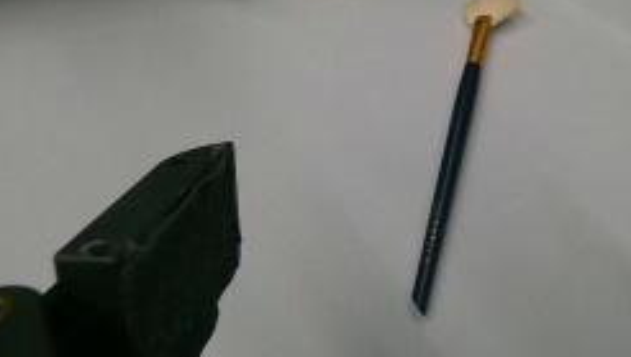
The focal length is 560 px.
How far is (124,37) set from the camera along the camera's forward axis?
0.283 meters

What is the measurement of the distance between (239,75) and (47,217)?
0.092m

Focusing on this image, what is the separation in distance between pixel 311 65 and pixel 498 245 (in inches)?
4.64

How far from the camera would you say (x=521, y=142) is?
197mm

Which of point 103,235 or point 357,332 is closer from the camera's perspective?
point 103,235

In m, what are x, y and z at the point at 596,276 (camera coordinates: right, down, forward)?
(0.084, 0.030, 0.160)

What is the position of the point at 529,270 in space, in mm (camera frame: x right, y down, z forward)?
(65, 28, 165)

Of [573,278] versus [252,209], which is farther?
[252,209]

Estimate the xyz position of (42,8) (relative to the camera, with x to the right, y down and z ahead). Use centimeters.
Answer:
(-14.4, -9.1, 31.1)

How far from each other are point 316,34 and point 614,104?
13.5cm

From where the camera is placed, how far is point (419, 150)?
0.204 meters

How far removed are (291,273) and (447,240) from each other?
0.051m

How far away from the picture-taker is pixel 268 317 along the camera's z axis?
0.173 m

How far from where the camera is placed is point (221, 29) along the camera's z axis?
0.274 meters

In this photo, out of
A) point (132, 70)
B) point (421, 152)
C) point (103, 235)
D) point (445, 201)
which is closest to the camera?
point (103, 235)

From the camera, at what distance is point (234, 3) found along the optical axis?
288mm

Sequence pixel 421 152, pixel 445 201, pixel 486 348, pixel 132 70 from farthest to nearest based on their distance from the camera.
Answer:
pixel 132 70 > pixel 421 152 > pixel 445 201 > pixel 486 348

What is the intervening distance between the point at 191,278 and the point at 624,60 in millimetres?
210

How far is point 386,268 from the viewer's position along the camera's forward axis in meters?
0.175

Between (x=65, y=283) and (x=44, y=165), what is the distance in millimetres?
182

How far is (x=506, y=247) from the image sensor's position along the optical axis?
17.2 centimetres

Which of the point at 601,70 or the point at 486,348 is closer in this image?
the point at 486,348

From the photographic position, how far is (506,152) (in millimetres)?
196
